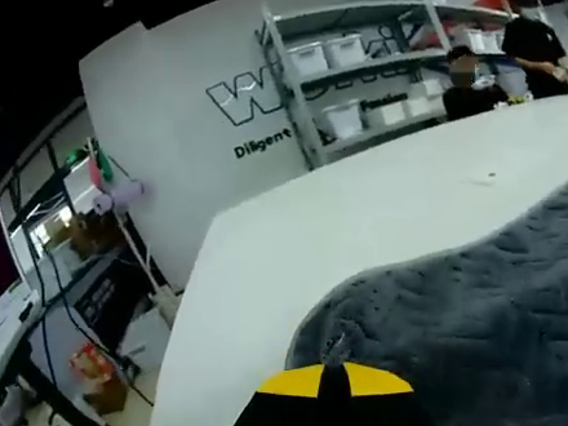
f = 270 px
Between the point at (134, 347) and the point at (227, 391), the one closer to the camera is the point at (227, 391).
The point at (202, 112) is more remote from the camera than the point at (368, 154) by 1.54 m.
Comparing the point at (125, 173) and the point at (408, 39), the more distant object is the point at (408, 39).
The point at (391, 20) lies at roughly 2.32 m from the camera.
